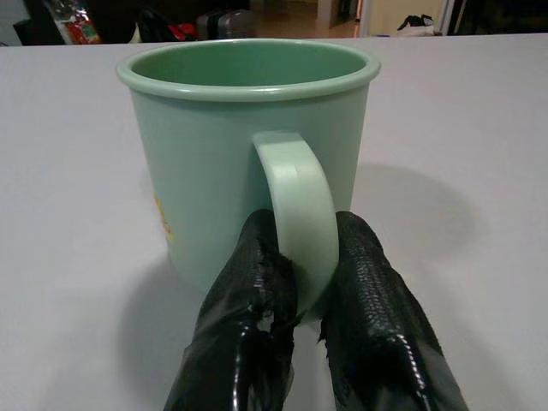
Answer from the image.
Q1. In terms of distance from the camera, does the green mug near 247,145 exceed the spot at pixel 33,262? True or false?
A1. False

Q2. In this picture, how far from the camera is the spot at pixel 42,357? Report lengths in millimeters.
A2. I'd say 123mm.

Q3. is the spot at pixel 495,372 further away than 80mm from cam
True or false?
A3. True

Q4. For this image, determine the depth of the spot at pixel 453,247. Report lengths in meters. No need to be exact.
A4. Its depth is about 0.16m.

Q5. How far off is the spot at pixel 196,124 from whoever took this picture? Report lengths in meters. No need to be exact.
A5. 0.09m from the camera.

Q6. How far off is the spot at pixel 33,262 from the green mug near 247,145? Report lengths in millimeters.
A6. Roughly 131mm in a straight line.

